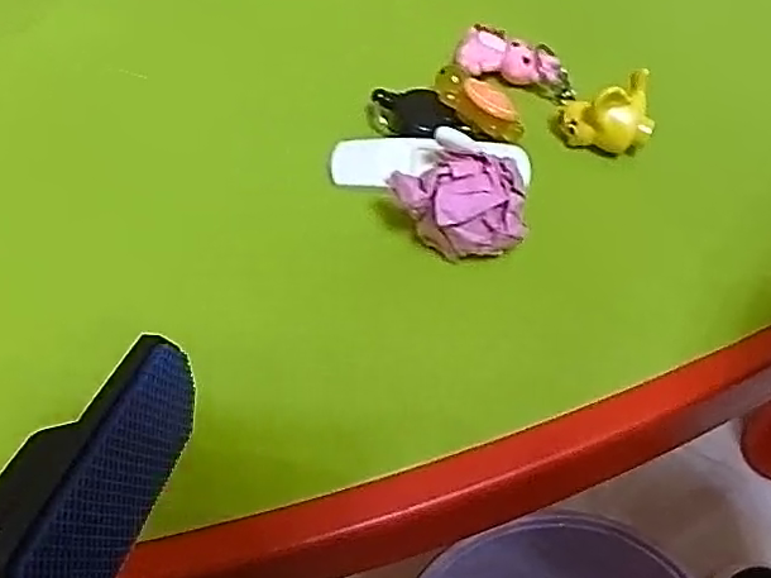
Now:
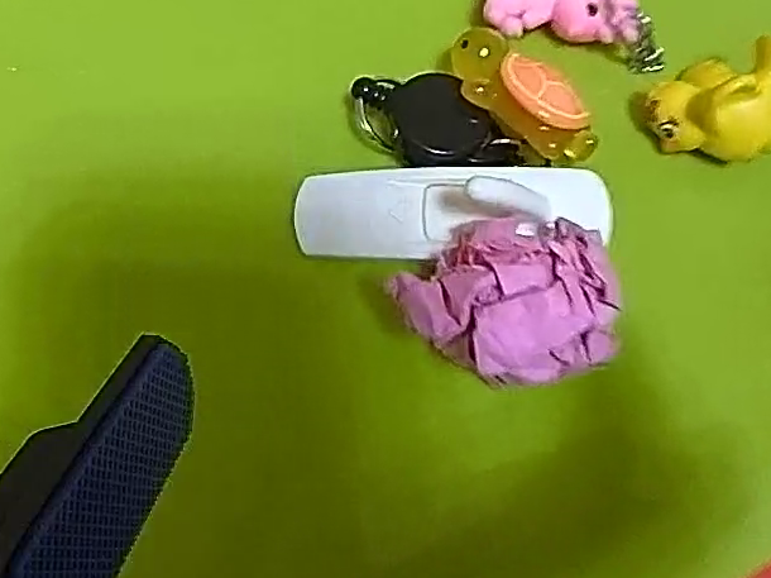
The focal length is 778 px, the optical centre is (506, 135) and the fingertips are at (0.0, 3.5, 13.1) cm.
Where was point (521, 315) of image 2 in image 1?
[462, 189]
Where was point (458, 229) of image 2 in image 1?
[432, 163]
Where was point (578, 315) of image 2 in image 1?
[497, 195]
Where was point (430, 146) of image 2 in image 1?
[418, 126]
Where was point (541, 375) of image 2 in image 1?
[475, 230]
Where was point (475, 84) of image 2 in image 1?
[447, 94]
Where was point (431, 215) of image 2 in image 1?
[417, 164]
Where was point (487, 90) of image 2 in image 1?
[455, 97]
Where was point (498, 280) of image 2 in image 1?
[450, 169]
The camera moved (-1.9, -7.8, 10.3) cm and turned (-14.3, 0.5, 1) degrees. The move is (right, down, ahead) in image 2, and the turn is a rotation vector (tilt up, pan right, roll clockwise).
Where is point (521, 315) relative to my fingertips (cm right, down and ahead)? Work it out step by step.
In image 1: (462, 189)
Lens distortion: small
Corrected for the turn = (462, 189) rotated by (14.3, -0.5, -1) degrees = (454, -6)
Parallax in y = -6 - 315 = -321 px
Pixels from centre = -6 - 135 = -141 px
Depth = (focal length * move down - pixels from centre * move ahead) / parallax = (778 * (-7.8) - (-141) * 10.3) / (-321) = (-6068.4 - (-1452.3)) / (-321) = -4616.1 / (-321) = 14.4 cm
Right of the camera = (x - centre x) * depth / focal length = (521 - 506) * 14.4 / 778 = 0.3 cm
Down from the camera = (y - centre y) * depth / focal length = (315 - 135) * 14.4 / 778 = 3.3 cm
Offset = (right, down, depth) - fingertips = (0.3, 3.3, 14.4) - (0.0, 3.5, 13.1) = (0.3, -0.2, 1.3) cm
If I closed now, would that point be between the fingertips? maybe
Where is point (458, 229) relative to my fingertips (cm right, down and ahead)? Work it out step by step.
In image 1: (432, 163)
Lens distortion: small
Corrected for the turn = (432, 163) rotated by (14.3, -0.5, -1) degrees = (422, -32)
Parallax in y = -32 - 229 = -261 px
Pixels from centre = -32 - 135 = -167 px
Depth = (focal length * move down - pixels from centre * move ahead) / parallax = (778 * (-7.8) - (-167) * 10.3) / (-261) = (-6068.4 - (-1720.1)) / (-261) = -4348.3 / (-261) = 16.7 cm
Right of the camera = (x - centre x) * depth / focal length = (458 - 506) * 16.7 / 778 = -1.0 cm
Down from the camera = (y - centre y) * depth / focal length = (229 - 135) * 16.7 / 778 = 2.0 cm
Offset = (right, down, depth) - fingertips = (-1.0, 2.0, 16.7) - (0.0, 3.5, 13.1) = (-1.0, -1.5, 3.6) cm
If I closed now, would that point be between the fingertips? no
